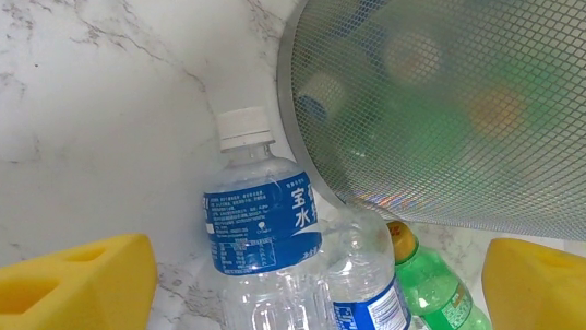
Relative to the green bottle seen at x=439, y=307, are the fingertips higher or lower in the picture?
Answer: higher
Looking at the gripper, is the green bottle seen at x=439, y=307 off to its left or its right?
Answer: right
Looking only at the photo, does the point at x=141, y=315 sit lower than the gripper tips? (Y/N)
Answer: Y
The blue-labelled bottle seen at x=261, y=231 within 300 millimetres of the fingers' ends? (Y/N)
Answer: Y
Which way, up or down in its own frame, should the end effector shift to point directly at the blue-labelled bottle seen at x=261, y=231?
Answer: down
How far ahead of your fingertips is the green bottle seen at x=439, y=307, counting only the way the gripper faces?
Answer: 15.4 centimetres
